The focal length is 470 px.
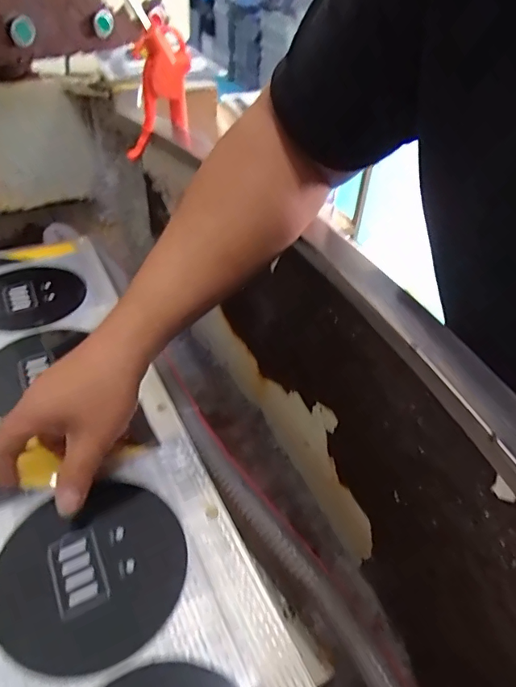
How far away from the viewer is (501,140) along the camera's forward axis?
27.7 cm

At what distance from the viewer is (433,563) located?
36.7 cm

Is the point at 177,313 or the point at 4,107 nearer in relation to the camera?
the point at 177,313

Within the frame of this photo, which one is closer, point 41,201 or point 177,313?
point 177,313

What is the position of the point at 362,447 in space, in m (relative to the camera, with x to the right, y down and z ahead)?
(0.097, 0.096, 0.435)

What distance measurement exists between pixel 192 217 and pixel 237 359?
0.331m

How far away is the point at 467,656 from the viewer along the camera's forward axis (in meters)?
0.339

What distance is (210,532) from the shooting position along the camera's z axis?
349mm

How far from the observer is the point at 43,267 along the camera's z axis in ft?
1.931

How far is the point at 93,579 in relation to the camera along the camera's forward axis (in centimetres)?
31.8

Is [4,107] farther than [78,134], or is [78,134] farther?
[78,134]

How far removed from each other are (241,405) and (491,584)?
0.405 m

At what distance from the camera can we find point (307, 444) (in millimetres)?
549

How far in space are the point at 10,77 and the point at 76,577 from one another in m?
0.716

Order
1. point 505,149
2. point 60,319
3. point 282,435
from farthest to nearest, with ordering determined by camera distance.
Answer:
point 282,435 → point 60,319 → point 505,149

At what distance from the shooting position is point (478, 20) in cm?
24.4

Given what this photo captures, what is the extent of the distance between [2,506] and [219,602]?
0.176 metres

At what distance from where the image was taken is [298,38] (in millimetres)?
318

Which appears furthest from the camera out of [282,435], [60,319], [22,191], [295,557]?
[22,191]

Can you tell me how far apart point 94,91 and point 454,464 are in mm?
733

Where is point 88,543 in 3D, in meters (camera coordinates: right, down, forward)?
(-0.121, 0.143, 0.335)

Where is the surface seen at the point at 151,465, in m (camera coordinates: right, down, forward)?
(-0.087, 0.100, 0.385)

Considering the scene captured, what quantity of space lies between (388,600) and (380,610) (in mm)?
21
